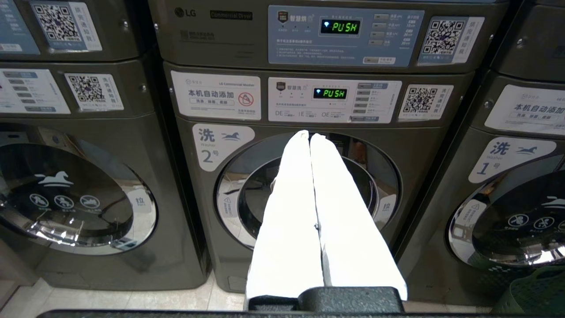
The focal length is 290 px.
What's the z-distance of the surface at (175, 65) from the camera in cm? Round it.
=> 60 centimetres
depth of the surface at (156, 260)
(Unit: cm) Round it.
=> 109 centimetres
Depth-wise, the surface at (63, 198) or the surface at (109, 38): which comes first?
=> The surface at (109, 38)
